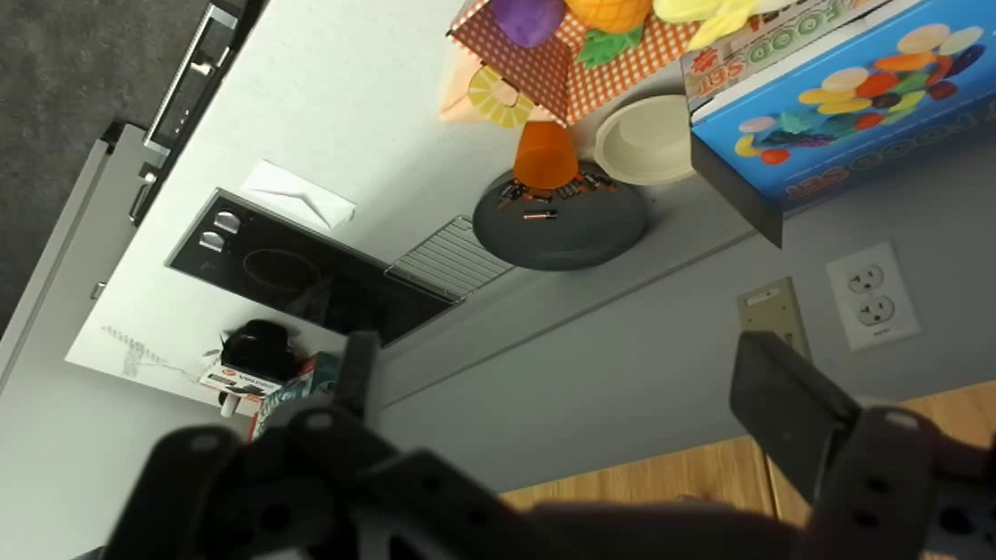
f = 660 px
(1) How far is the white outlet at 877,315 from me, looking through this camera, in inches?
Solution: 27.3 in
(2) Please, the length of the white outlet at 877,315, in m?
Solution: 0.105 m
